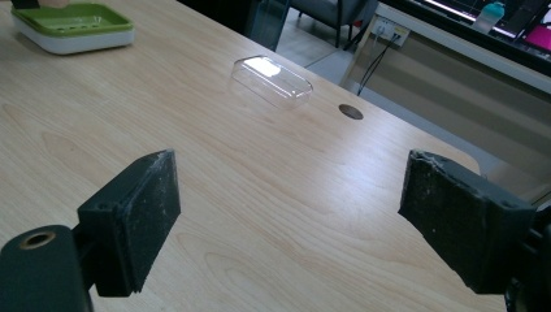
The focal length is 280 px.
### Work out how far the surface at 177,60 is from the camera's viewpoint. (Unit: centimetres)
around 47.6 cm

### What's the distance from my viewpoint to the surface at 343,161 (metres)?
around 0.399 m

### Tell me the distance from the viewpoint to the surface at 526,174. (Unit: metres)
around 1.456 m

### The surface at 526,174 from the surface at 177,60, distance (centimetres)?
around 178.8 cm

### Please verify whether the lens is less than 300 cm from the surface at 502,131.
yes

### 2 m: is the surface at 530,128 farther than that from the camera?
no

